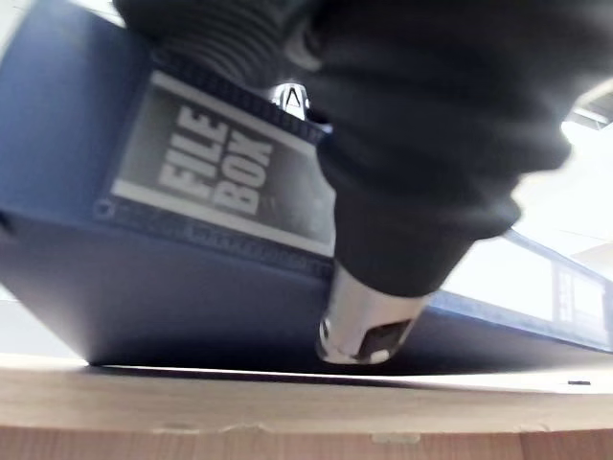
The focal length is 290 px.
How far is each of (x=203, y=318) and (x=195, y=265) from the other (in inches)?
1.47

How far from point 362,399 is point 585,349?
143 mm

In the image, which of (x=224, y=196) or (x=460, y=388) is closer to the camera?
(x=224, y=196)

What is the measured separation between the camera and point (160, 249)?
71 millimetres

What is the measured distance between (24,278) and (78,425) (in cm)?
4.9

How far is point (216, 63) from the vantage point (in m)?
0.078

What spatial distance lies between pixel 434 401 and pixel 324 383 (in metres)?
0.043

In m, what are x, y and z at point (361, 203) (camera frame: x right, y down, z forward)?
(0.010, -0.007, 0.063)

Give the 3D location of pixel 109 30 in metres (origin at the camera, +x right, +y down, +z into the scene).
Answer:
(-0.051, -0.051, 0.072)

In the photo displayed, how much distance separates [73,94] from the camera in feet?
0.222

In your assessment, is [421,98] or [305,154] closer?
[421,98]

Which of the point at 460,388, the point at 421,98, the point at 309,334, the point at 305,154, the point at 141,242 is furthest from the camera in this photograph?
the point at 460,388

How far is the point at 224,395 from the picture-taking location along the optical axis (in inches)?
3.72

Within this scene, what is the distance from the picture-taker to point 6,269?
7.8cm

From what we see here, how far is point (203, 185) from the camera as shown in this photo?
0.075m

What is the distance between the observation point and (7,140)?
0.061 m

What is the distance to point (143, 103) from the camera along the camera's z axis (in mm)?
73

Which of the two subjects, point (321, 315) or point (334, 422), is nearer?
point (334, 422)

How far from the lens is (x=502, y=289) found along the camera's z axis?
133 millimetres

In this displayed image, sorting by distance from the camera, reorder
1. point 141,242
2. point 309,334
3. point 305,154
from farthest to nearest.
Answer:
point 309,334
point 305,154
point 141,242

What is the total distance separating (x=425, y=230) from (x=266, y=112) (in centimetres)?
5.7

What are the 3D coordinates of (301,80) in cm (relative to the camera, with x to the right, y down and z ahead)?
(-0.3, -3.4, 6.3)

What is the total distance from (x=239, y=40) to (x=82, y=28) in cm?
4.0
